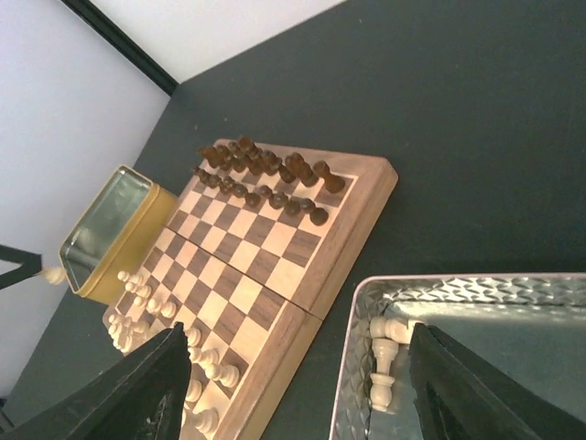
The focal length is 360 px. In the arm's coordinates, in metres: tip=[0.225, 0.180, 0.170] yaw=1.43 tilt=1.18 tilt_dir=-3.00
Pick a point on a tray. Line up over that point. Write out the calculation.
Tray: at (522, 321)
Spot straight below the gripper: (459, 420)
Offset right in the image ≈ 0.049 m
Offset up in the image ≈ 0.047 m
Image right, in the arm's axes = (cos(yaw), sin(yaw)) = (cos(1.43), sin(1.43)) = (0.140, 0.990)
Image up, in the arm's axes = (-sin(yaw), cos(yaw)) = (-0.990, 0.140)
Move = offset right · image right + offset up · image up = 0.049 · (0.140, 0.990) + 0.047 · (-0.990, 0.140) = (-0.040, 0.055) m
Goal = tip + move = (0.225, 0.180) + (-0.040, 0.055) = (0.185, 0.235) m
Length of the move = √((-0.040)² + 0.055²) = 0.068 m
Lined up already (within 0.02 m)? 0.068 ≥ 0.02, so no
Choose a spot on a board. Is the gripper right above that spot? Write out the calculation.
Board: at (299, 258)
Spot straight below the gripper: (459, 420)
Offset right in the image ≈ -0.091 m
Offset up in the image ≈ 0.124 m
Image right, in the arm's axes = (cos(yaw), sin(yaw)) = (cos(1.43), sin(1.43)) = (0.140, 0.990)
Image up, in the arm's axes = (-sin(yaw), cos(yaw)) = (-0.990, 0.140)
Move = offset right · image right + offset up · image up = -0.091 · (0.140, 0.990) + 0.124 · (-0.990, 0.140) = (-0.136, -0.073) m
Goal = tip + move = (0.225, 0.180) + (-0.136, -0.073) = (0.089, 0.107) m
Length of the move = √((-0.136)² + (-0.073)²) = 0.154 m
Lined up (within 0.02 m)? 0.154 ≥ 0.02, so no
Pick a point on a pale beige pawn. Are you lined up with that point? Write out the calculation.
Pale beige pawn: at (224, 373)
Spot straight below the gripper: (459, 420)
Offset right in the image ≈ -0.155 m
Offset up in the image ≈ 0.040 m
Image right, in the arm's axes = (cos(yaw), sin(yaw)) = (cos(1.43), sin(1.43)) = (0.140, 0.990)
Image up, in the arm's axes = (-sin(yaw), cos(yaw)) = (-0.990, 0.140)
Move = offset right · image right + offset up · image up = -0.155 · (0.140, 0.990) + 0.040 · (-0.990, 0.140) = (-0.061, -0.148) m
Goal = tip + move = (0.225, 0.180) + (-0.061, -0.148) = (0.164, 0.032) m
Length of the move = √((-0.061)² + (-0.148)²) = 0.160 m
Lined up (within 0.02 m)? 0.160 ≥ 0.02, so no
